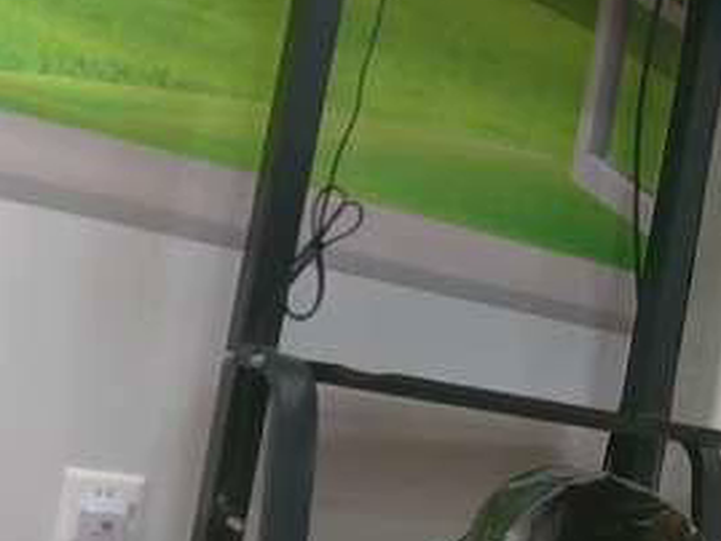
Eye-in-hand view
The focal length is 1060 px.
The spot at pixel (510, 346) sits 52.4in from the camera.
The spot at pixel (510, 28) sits 52.4in from the camera.
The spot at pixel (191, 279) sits 45.5in from the camera.
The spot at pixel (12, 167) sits 42.6in from the camera.
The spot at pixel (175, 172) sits 45.3in from the camera.
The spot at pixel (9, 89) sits 42.6in from the camera.
